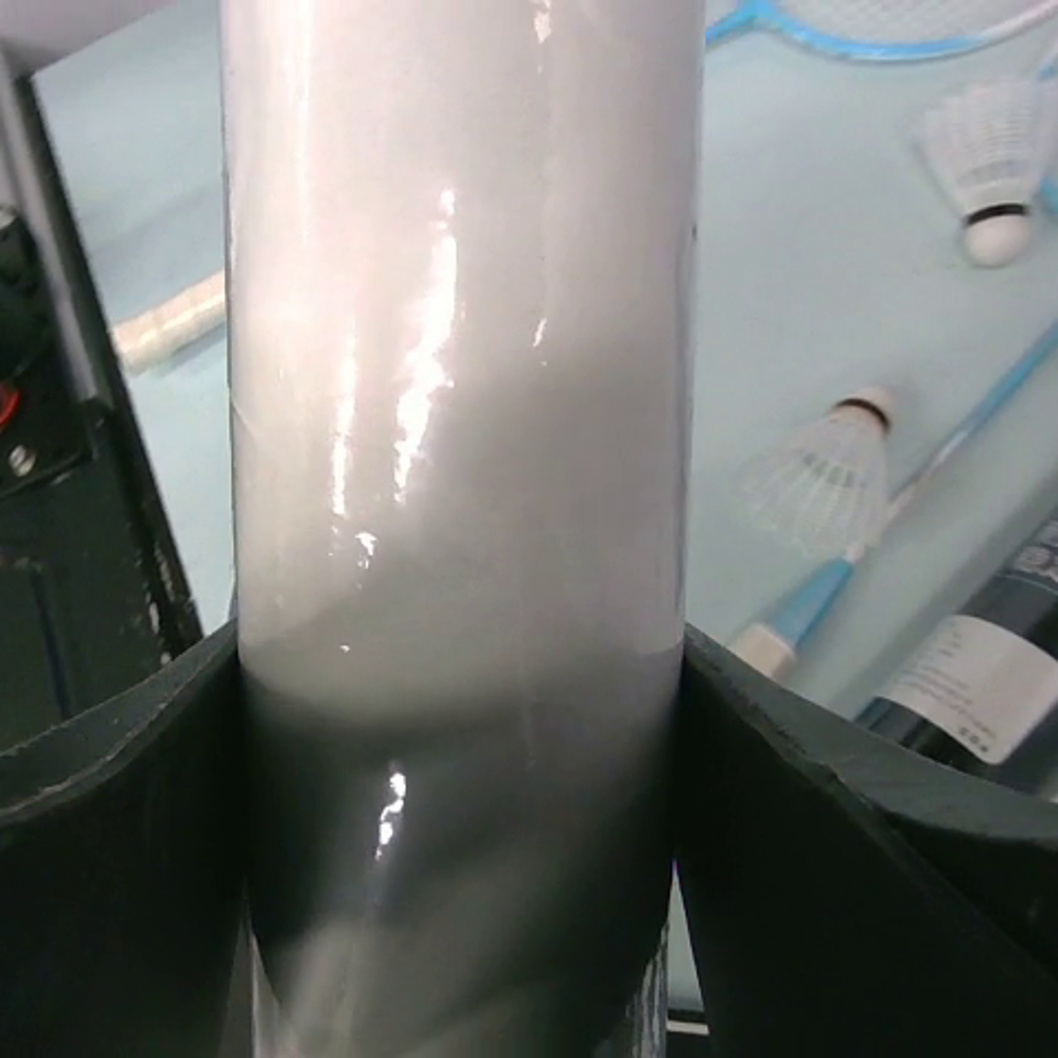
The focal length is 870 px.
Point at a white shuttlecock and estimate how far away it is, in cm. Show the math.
Location: (990, 137)
Endpoints: (990, 80), (990, 265)
Size in pixels = 265 − 80 = 185 px
Real size ≈ 8.3 cm
Distance from the camera = focal length × real size ÷ size in pixels = 870 × 8.3 ÷ 185 = 39.0 cm
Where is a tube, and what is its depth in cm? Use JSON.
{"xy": [461, 175], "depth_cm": 8.8}
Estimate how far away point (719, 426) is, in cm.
42.0
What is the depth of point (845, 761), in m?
0.083
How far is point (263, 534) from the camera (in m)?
0.103
